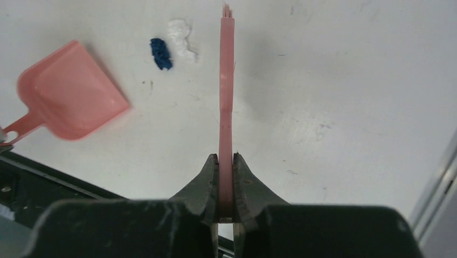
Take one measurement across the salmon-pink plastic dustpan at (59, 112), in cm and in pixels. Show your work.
Physical size: about 15.0 cm
Opposite edges: (30, 67), (76, 139)
Apparent size = sqrt((76 - 30)^2 + (139 - 67)^2) = 85 px
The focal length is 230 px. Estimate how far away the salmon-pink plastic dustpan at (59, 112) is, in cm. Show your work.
Distance from the camera = focal length * physical size / apparent size = 230 * 15.0 / 85 = 40.6 cm
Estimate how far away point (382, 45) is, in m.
0.343
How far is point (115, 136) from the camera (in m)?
0.446
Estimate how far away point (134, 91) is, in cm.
42.4
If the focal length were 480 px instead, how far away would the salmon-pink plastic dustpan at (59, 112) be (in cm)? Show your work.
Distance from the camera = focal length * physical size / apparent size = 480 * 15.0 / 85 = 84.7 cm
